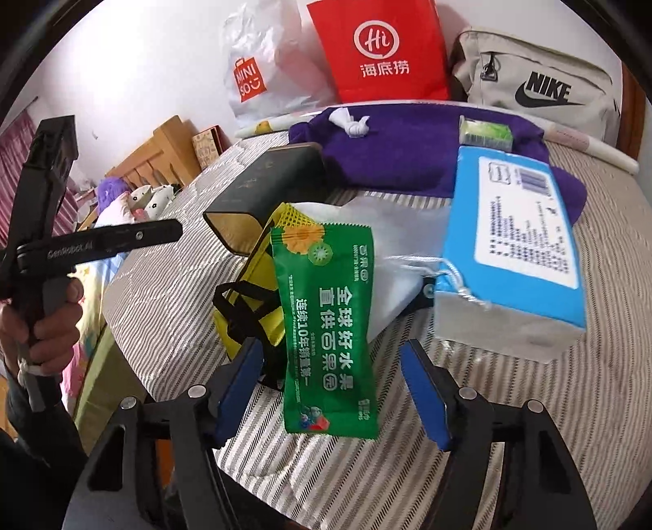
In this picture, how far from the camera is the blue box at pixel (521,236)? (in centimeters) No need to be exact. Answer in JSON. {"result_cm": 11}
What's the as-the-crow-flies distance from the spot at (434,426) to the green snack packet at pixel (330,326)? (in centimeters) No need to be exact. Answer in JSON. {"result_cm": 7}
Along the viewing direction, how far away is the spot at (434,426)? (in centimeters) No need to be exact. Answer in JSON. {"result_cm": 6}
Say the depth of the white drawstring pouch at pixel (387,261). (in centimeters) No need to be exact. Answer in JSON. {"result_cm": 14}
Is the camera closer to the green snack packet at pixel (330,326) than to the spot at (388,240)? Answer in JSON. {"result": true}
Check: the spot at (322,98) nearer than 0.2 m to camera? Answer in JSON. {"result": false}
